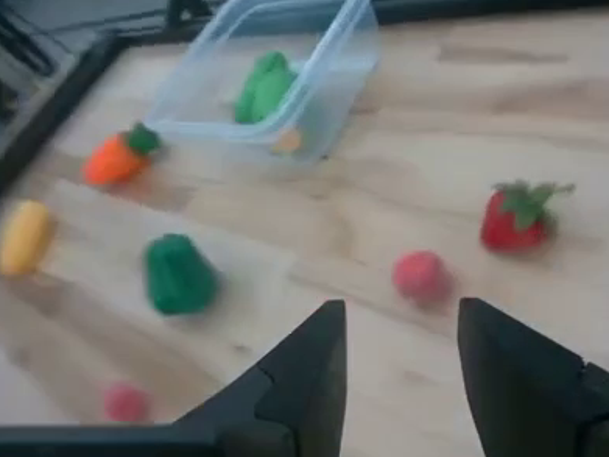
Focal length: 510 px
Operator: depth of the spot at (x=553, y=177)
(Unit: inches) Answer in a sentence.
Robot: The spot at (x=553, y=177) has a depth from the camera of 10.9 inches.
Operator: What's the straight distance from the spot at (x=450, y=309) over to the spot at (x=553, y=177)? (Unit: inches) Answer in a sentence.
Robot: The straight-line distance between the spot at (x=450, y=309) and the spot at (x=553, y=177) is 3.8 inches.
Operator: Does the spot at (x=84, y=300) or the spot at (x=424, y=173) sit farther from the camera? Answer in a sentence.
Robot: Looking at the spot at (x=84, y=300) and the spot at (x=424, y=173), the one further back is the spot at (x=84, y=300).
Operator: I need to know which of the spot at (x=321, y=336) and the spot at (x=450, y=309) is farther from the camera. Answer in a sentence.
Robot: Comparing the spot at (x=321, y=336) with the spot at (x=450, y=309), the object at greater depth is the spot at (x=450, y=309).
Operator: Between the spot at (x=519, y=94) and the spot at (x=511, y=412), what's closest to the camera? Answer in a sentence.
Robot: Measured from the camera, the closer of the spot at (x=519, y=94) and the spot at (x=511, y=412) is the spot at (x=511, y=412).
